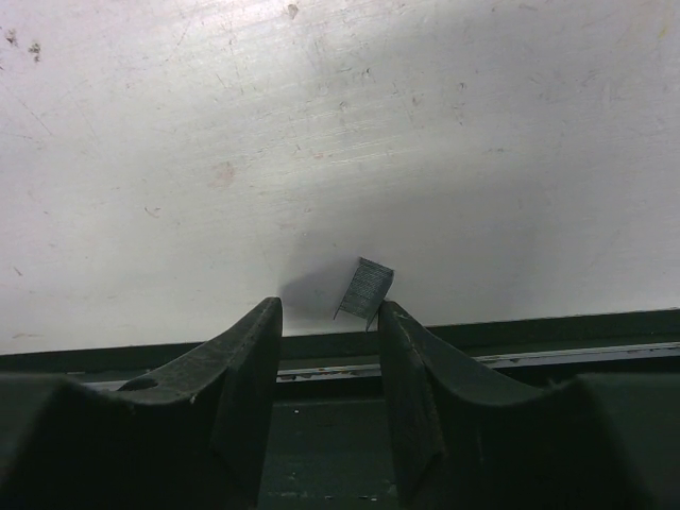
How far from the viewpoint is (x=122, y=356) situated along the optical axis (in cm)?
18.7

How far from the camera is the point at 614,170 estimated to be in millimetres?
116

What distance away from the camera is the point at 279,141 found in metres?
0.13

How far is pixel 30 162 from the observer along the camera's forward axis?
0.14 metres

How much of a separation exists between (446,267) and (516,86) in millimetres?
58

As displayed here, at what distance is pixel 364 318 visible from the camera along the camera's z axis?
0.504 ft

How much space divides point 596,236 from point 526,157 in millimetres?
34

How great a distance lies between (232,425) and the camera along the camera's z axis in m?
0.07

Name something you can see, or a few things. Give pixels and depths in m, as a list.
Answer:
- small grey staple strip (364, 289): 0.148 m

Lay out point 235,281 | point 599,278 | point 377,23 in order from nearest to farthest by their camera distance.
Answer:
point 377,23 → point 599,278 → point 235,281

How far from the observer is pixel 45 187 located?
0.489ft

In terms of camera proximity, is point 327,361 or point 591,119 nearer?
point 591,119

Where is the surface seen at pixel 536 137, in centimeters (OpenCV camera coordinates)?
(5.5, -3.2, 11.5)

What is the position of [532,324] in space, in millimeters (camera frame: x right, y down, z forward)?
(68, 25, 144)

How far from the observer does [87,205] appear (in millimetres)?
150

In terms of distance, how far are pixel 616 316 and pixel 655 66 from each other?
0.08 meters

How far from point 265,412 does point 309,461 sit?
105 millimetres

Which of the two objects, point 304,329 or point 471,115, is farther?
point 304,329
